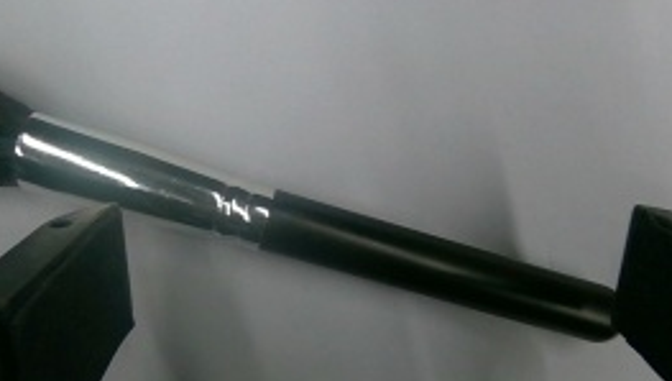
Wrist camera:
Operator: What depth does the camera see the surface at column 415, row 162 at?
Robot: The depth at the surface at column 415, row 162 is 0.115 meters.
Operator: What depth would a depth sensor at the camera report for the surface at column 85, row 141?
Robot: Relative to the camera, the surface at column 85, row 141 sits at a depth of 0.098 meters.
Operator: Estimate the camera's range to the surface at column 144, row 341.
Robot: The distance between the lens and the surface at column 144, row 341 is 0.112 meters.
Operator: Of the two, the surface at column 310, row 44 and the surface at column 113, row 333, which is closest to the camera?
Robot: In the comparison between the surface at column 310, row 44 and the surface at column 113, row 333, the closer to the camera is the surface at column 113, row 333.
